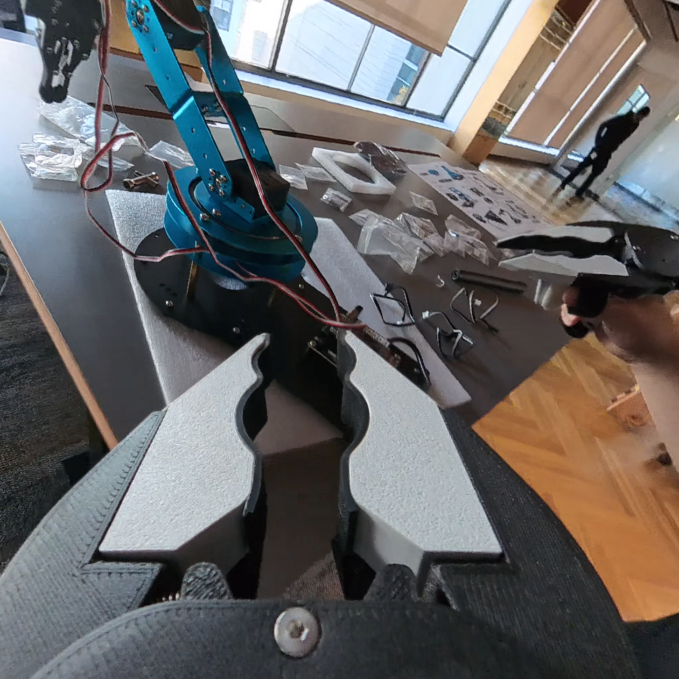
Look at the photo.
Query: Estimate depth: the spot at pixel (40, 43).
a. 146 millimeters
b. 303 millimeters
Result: b
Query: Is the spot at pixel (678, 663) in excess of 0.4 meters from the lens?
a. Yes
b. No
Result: b
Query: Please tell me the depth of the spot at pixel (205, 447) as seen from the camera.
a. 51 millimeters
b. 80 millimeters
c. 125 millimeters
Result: b
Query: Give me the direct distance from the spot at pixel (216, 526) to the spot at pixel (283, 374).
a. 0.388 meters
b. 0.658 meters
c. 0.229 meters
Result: c
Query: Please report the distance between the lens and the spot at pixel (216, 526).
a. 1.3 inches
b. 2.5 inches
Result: b
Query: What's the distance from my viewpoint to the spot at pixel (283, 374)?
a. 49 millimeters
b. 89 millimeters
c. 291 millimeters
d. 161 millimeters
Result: c
